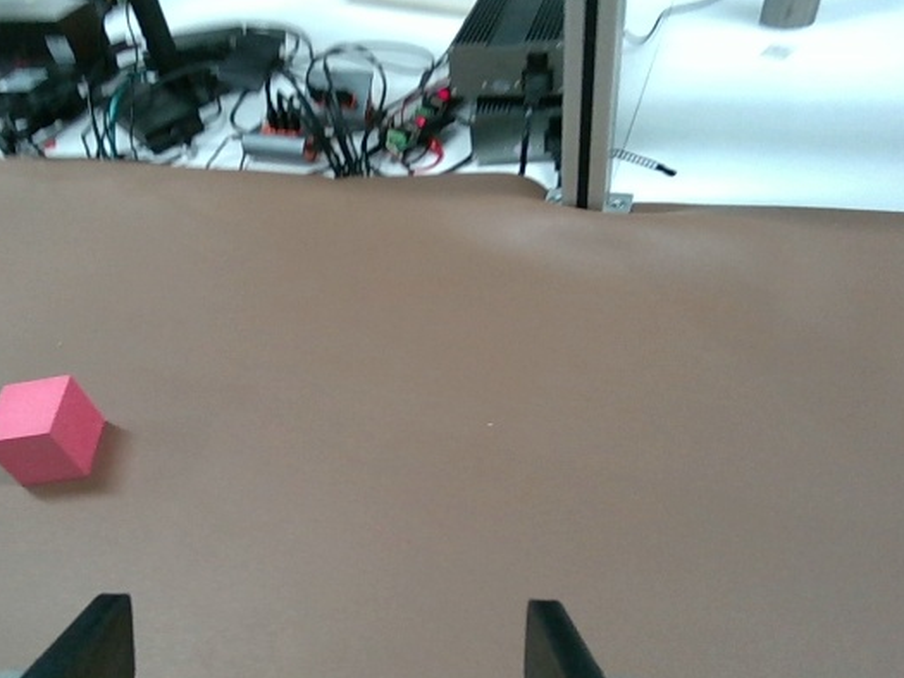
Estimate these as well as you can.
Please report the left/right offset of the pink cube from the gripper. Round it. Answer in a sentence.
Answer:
Compared with the fingertips, the pink cube sits off to the side by 0.23 m to the left.
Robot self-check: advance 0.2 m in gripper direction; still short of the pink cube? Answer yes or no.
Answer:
yes
